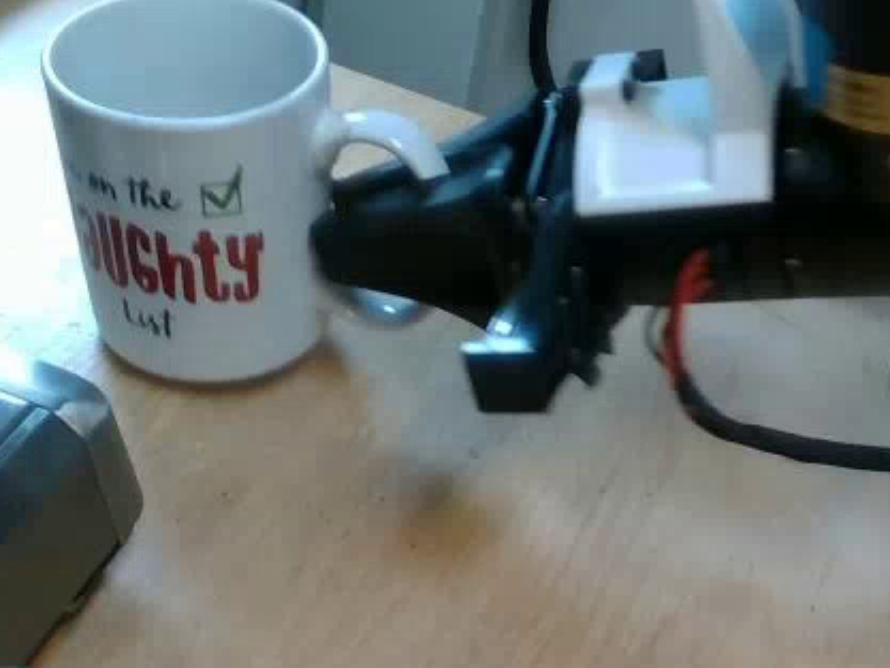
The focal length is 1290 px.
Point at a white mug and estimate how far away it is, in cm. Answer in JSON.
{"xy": [186, 188], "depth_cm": 36.0}
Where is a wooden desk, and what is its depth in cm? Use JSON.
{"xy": [474, 613], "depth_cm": 37.8}
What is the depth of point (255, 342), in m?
0.41
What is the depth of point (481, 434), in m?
0.44
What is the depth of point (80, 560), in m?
0.34
